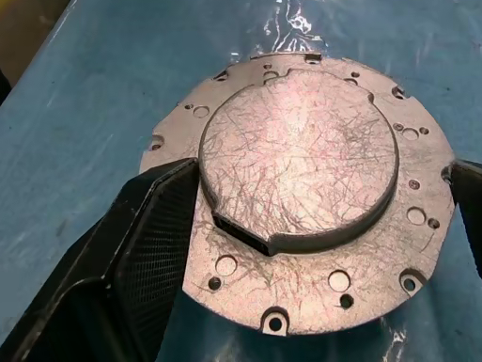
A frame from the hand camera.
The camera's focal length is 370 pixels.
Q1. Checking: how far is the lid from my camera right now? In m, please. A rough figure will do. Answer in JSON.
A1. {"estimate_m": 0.10}

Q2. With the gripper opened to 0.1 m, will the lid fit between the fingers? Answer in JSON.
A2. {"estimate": true}

